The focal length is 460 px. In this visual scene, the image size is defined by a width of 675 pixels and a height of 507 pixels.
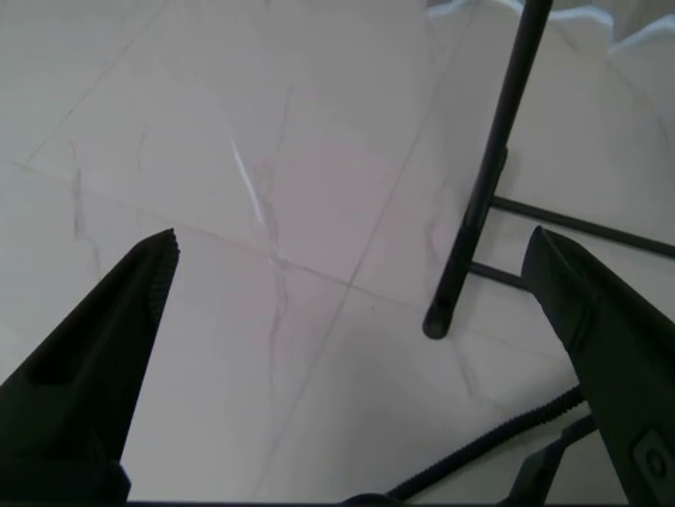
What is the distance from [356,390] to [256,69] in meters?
0.759

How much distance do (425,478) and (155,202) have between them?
694 mm

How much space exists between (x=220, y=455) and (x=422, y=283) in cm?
42.4

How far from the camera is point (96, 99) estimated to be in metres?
1.052

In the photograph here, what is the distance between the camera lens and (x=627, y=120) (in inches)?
35.75

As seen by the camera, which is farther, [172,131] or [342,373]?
[172,131]

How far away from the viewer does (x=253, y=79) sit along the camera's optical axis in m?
1.044

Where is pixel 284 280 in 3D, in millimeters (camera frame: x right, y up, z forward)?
(-94, -49, 807)

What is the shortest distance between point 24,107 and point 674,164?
1.390m

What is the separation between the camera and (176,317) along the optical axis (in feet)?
2.586

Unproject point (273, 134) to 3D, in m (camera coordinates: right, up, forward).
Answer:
(-0.136, 0.250, 0.962)

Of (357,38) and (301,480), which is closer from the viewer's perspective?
(301,480)

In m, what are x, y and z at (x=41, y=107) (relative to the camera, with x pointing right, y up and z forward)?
(-0.708, 0.348, 1.052)

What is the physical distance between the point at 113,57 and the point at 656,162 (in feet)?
3.998

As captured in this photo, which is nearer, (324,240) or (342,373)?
(342,373)

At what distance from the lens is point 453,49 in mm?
1036

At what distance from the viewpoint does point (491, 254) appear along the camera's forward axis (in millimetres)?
802

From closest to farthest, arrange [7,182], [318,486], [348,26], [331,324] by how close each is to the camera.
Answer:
1. [318,486]
2. [331,324]
3. [7,182]
4. [348,26]

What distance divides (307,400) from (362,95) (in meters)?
0.646

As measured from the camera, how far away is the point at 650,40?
99.8cm

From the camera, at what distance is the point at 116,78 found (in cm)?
108.1

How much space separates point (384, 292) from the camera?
2.573 ft

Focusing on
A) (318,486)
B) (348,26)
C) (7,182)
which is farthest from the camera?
(348,26)
